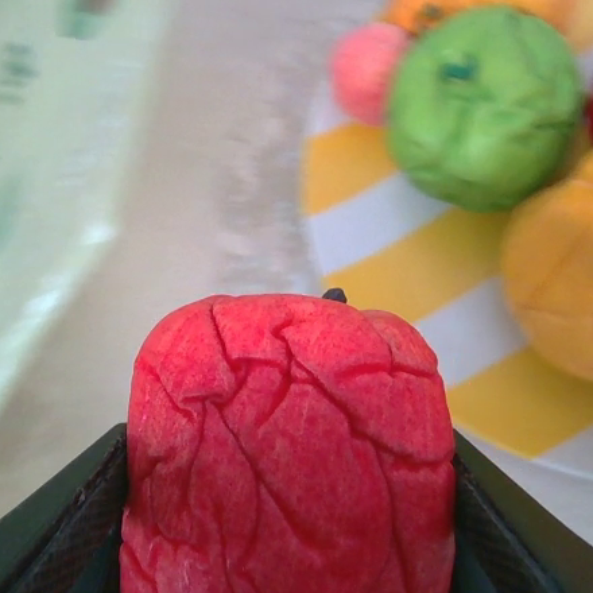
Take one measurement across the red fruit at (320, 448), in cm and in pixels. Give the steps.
Physical span ~ 4.8 cm
Endpoints: (127, 448), (453, 448)
Span in pixels = 453 - 127 = 326 px
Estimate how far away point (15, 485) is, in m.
0.247
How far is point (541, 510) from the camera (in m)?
0.066
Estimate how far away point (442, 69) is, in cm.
17.9
